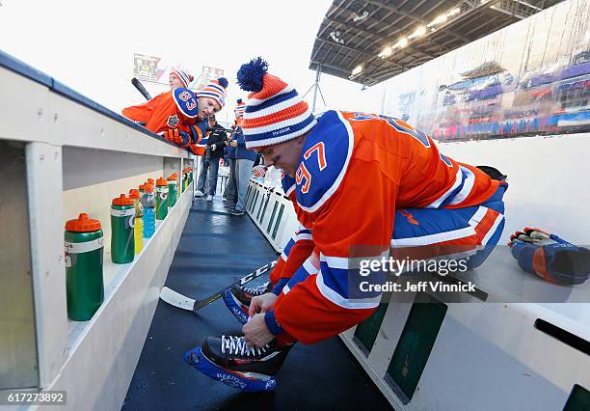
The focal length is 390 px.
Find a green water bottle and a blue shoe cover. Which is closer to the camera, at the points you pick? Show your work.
Green water bottle: at (83, 267), depth ≈ 97.5 cm
Blue shoe cover: at (227, 374), depth ≈ 132.8 cm
Comparison: 97.5 < 132.8
Closer: green water bottle
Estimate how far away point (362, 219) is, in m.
0.995
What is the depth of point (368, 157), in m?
1.020
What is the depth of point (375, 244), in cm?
101.6
